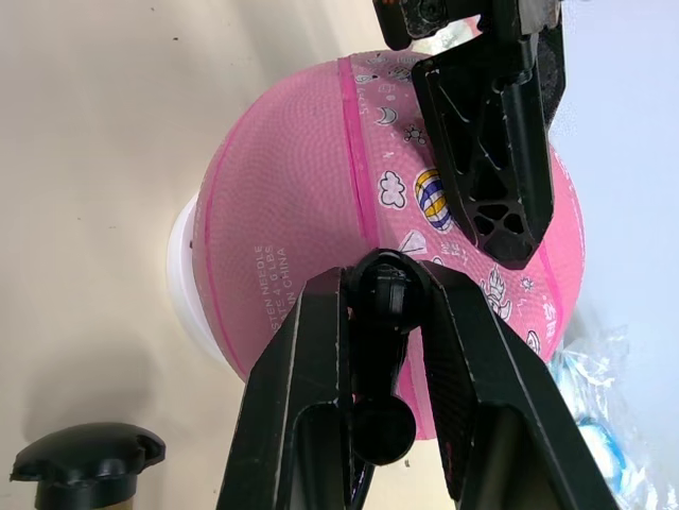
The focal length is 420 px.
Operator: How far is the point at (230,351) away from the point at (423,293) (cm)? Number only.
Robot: 7.0
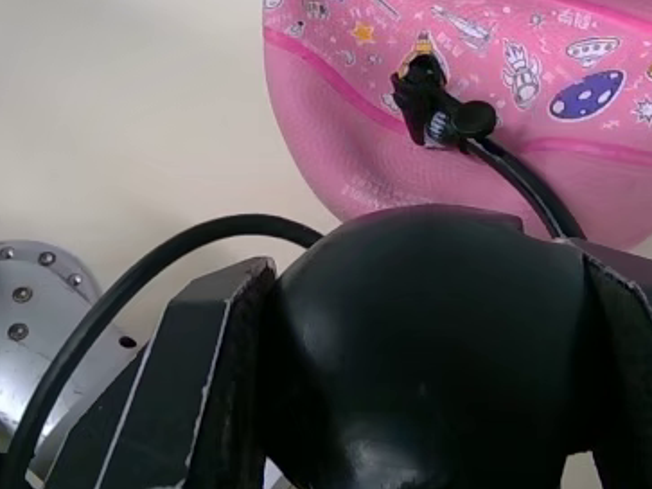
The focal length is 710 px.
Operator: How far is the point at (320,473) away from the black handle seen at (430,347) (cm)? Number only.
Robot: 1.8
